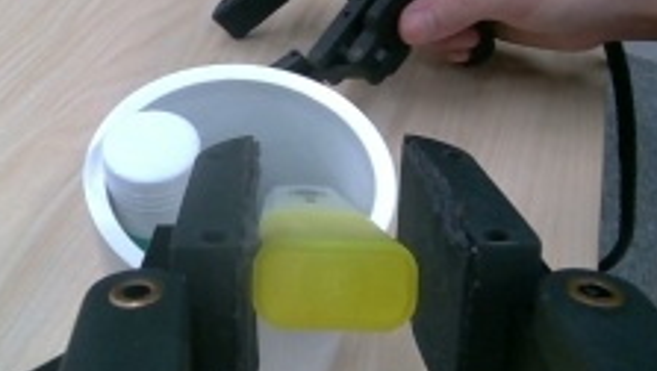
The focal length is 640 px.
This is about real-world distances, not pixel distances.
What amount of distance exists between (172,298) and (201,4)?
1.111 feet

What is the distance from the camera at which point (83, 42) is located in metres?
0.340

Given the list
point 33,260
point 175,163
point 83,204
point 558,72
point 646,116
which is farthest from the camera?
point 646,116

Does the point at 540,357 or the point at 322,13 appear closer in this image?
the point at 540,357

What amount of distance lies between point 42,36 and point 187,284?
0.313 metres

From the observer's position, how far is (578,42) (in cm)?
33.2

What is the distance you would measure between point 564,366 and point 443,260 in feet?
0.072

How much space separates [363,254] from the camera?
3.51 inches

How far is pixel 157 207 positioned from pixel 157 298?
98mm

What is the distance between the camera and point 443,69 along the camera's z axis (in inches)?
14.69

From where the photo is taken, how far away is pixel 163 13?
367mm

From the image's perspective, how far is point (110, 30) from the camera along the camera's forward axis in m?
0.349

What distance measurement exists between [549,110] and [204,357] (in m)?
0.324

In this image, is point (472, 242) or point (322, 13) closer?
point (472, 242)

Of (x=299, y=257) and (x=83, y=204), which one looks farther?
(x=83, y=204)

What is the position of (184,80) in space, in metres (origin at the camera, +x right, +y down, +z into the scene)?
(-0.045, -0.033, 0.195)

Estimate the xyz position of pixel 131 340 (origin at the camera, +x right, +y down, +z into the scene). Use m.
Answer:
(-0.020, 0.015, 0.063)

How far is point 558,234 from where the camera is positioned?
12.09 inches

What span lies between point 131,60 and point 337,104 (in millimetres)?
181

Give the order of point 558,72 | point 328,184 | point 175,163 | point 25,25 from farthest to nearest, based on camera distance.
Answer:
point 558,72 → point 25,25 → point 328,184 → point 175,163

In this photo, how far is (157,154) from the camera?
0.160 metres

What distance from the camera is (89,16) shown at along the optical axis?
0.355 meters

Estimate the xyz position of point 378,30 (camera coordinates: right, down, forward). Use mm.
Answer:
(21, -68, 281)
